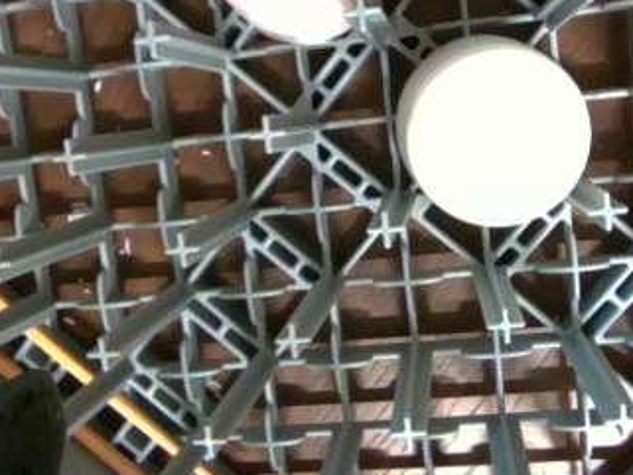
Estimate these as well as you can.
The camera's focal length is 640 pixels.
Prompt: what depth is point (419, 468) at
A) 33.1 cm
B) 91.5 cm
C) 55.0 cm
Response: A) 33.1 cm

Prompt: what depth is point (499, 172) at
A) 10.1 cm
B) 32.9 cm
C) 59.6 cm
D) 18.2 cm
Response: D) 18.2 cm

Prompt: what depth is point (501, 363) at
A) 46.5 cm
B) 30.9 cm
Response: B) 30.9 cm

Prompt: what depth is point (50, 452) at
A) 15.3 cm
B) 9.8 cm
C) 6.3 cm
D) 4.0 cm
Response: B) 9.8 cm

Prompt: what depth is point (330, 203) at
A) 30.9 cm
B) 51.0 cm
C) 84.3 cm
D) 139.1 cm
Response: A) 30.9 cm

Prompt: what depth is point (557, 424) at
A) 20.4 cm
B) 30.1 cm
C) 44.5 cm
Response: B) 30.1 cm

